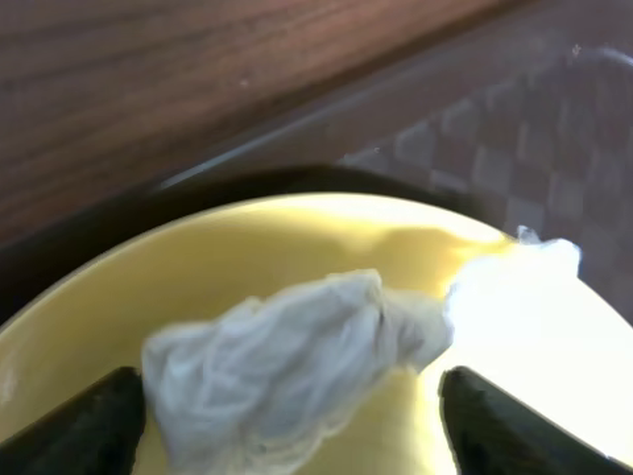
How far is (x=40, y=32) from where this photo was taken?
112 mm

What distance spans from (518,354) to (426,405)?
2.6cm

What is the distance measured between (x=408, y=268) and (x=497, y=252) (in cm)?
2.0

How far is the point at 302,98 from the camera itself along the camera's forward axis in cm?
12.4

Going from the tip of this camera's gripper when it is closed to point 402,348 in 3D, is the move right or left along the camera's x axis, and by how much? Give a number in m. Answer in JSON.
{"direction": "right", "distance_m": 0.026}

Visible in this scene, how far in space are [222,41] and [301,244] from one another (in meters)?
0.07

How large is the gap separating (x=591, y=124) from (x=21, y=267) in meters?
0.17

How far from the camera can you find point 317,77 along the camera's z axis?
4.95 inches

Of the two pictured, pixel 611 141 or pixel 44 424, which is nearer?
pixel 44 424

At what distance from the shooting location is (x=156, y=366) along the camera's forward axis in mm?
84

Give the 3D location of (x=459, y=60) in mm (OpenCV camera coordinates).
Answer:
(43, -54, 132)

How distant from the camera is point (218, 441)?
0.286ft

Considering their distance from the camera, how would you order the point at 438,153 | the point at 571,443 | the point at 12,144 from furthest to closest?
the point at 438,153
the point at 12,144
the point at 571,443

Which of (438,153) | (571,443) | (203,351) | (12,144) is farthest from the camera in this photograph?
(438,153)

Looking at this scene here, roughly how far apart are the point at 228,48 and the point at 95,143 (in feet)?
0.15

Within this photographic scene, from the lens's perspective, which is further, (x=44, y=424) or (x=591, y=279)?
(x=591, y=279)

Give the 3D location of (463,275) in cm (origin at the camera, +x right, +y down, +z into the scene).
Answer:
(3.3, 0.9, 10.0)

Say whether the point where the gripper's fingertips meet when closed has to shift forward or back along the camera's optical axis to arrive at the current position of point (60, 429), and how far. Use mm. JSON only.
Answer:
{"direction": "back", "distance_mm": 30}

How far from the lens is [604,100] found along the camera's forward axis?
0.14 meters

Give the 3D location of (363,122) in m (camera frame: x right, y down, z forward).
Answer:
(0.013, -0.033, 0.123)

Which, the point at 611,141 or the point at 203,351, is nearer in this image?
the point at 203,351

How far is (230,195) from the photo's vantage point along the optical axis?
11.4 cm

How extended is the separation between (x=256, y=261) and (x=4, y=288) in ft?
0.20

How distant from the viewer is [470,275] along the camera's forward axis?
0.10 meters

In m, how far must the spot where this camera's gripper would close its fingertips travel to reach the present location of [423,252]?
0.04

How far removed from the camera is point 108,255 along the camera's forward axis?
0.08 metres

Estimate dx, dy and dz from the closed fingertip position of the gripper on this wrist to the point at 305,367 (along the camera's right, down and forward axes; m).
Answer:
(0.004, -0.007, -0.006)
